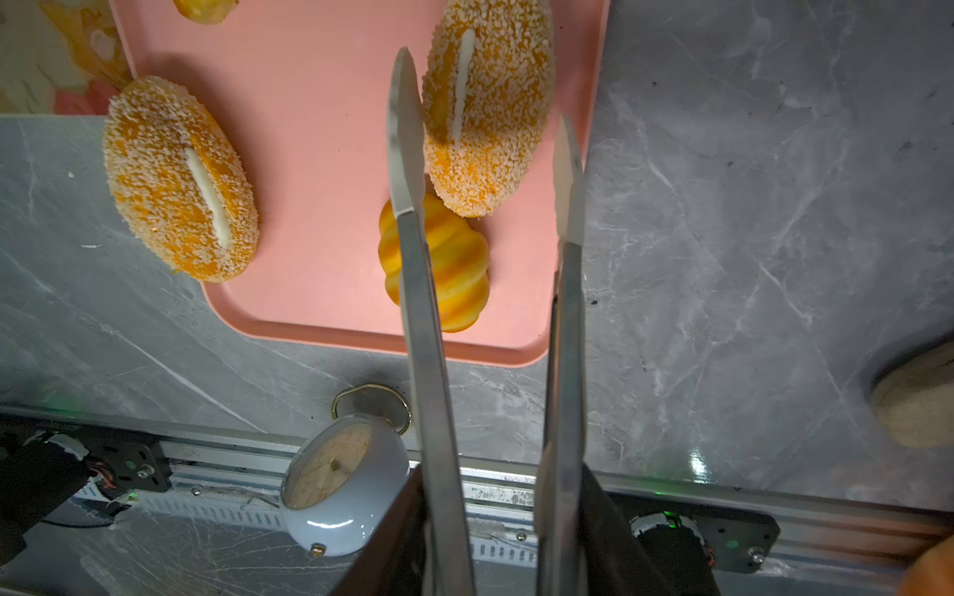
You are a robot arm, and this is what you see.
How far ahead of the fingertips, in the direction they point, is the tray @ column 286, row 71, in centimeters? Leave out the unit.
17.0
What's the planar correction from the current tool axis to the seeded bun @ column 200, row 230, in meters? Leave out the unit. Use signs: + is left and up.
[0.172, 0.028]
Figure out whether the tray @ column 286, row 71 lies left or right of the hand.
left
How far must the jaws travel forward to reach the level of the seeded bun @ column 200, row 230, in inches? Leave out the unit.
5.0
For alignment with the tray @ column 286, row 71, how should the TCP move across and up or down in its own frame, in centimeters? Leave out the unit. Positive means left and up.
[12.3, 10.6]
